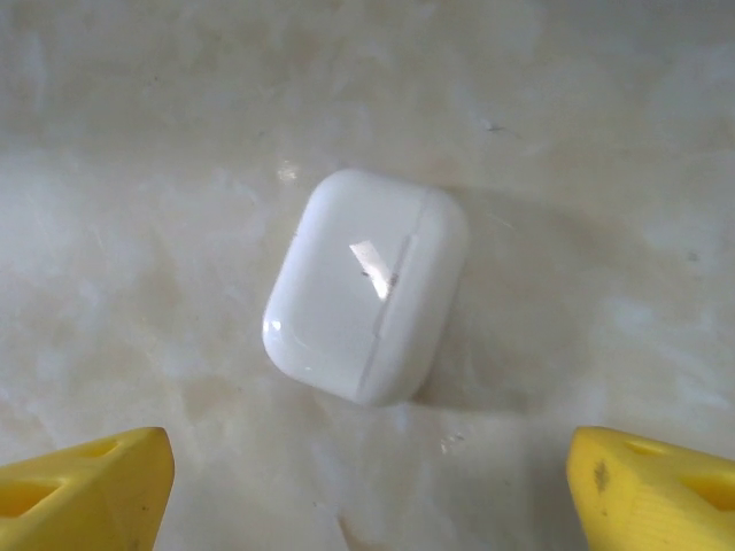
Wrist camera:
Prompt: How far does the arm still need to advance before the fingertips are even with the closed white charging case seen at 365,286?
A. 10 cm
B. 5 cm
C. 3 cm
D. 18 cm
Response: C

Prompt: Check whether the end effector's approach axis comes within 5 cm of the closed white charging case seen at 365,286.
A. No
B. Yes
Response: B

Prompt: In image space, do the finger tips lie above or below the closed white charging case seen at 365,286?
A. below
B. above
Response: A

